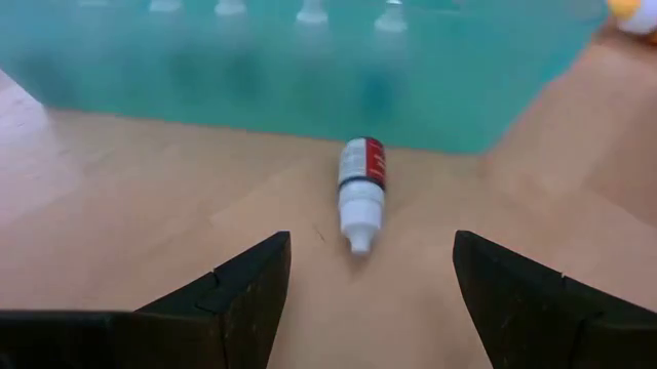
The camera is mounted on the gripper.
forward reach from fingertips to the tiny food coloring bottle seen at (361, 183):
2 cm
